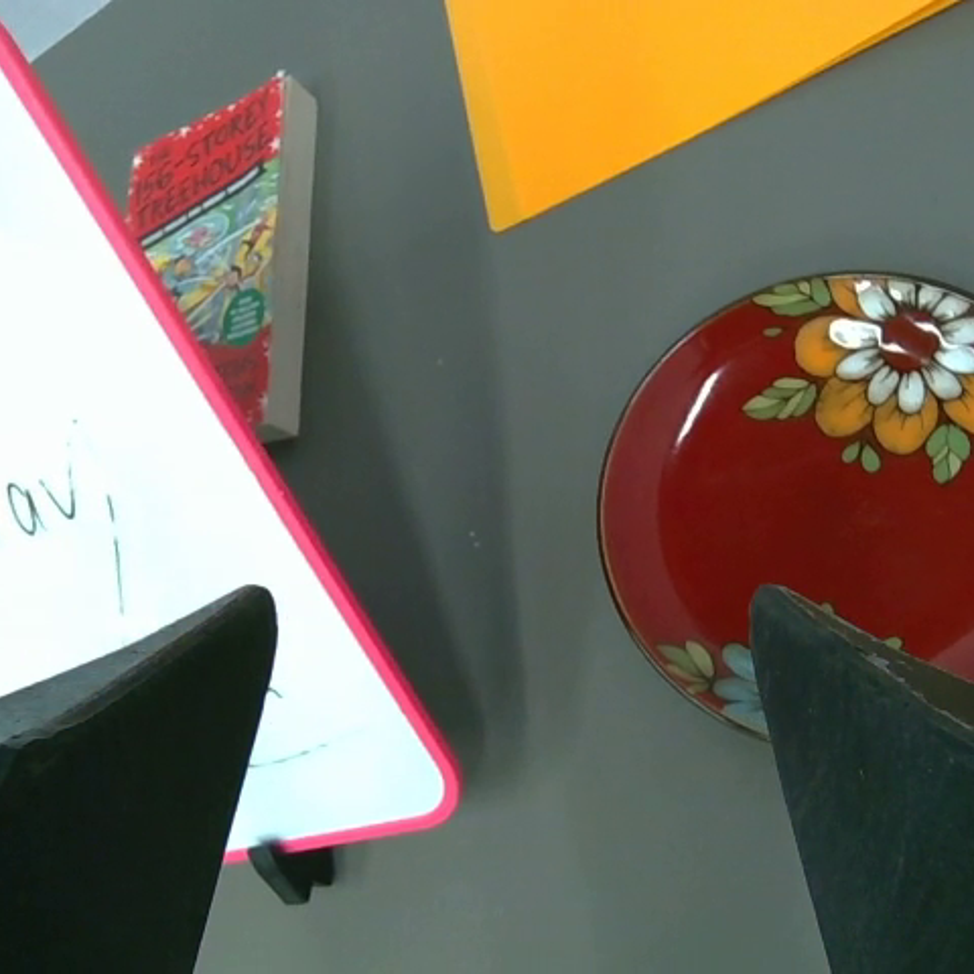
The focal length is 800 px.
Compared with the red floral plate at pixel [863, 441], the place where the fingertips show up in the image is lower.
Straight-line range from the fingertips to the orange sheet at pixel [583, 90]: 0.290 meters.
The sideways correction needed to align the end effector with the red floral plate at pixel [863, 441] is 0.114 meters to the right.
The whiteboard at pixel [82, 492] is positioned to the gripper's left.
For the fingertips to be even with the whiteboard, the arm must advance 0.090 meters.
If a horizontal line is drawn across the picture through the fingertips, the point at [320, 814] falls below it.
